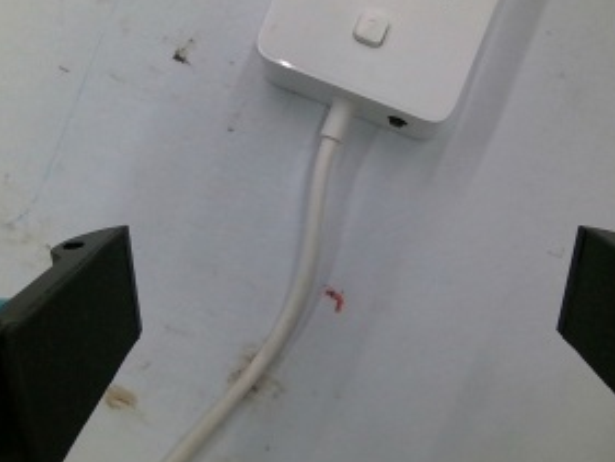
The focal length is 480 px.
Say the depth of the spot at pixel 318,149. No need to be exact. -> 22 centimetres
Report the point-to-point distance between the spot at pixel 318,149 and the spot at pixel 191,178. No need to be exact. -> 6 centimetres
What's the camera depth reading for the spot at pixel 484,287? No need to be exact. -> 22 centimetres
